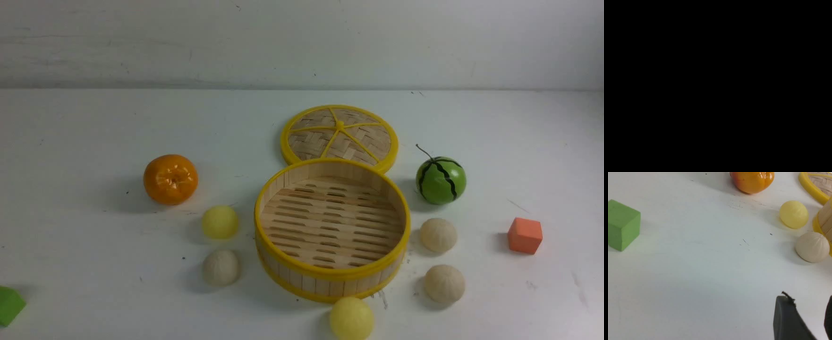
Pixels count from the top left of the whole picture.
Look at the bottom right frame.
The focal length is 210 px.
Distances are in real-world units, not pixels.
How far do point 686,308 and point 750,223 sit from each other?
19.4 cm

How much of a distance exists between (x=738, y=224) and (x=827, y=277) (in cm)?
15.9

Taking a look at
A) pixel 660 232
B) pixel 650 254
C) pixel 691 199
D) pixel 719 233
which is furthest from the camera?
pixel 691 199

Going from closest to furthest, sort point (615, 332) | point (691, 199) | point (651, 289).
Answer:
point (615, 332) → point (651, 289) → point (691, 199)

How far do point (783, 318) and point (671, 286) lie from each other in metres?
0.155

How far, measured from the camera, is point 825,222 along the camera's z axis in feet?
1.258

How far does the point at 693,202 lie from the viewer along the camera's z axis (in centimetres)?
34.1

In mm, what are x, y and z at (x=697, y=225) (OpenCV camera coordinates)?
(-33, -44, 305)

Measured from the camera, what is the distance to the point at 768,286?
267 mm

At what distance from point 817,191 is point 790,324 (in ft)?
1.657

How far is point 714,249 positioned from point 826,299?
0.167 m

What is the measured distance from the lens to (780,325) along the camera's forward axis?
0.092 meters

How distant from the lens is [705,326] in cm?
20.6

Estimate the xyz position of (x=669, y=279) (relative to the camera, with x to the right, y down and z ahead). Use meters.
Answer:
(-0.054, 0.025, 0.230)

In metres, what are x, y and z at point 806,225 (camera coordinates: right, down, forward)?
(0.168, -0.059, 0.409)

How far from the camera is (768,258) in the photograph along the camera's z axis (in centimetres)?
30.5

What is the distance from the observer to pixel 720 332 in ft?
0.676

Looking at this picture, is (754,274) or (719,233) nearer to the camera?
(754,274)

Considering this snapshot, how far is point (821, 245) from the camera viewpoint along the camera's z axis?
1.013 ft

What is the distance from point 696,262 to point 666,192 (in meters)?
0.143

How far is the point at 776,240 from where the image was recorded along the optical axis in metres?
0.342

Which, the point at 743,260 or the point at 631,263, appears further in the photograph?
the point at 743,260

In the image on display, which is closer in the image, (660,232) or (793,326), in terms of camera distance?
(793,326)
